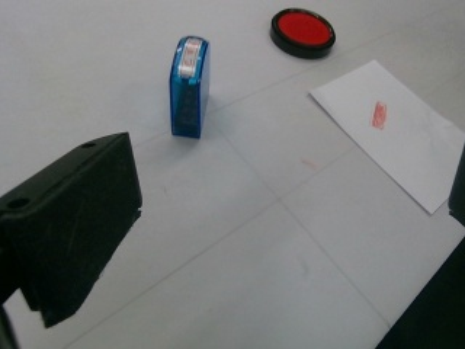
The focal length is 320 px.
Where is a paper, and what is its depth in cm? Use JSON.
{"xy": [409, 138], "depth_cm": 28.6}
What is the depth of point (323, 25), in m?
0.336
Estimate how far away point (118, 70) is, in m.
0.258
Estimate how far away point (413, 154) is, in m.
0.276
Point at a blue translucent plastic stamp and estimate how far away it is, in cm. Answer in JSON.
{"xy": [188, 80], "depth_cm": 19.8}
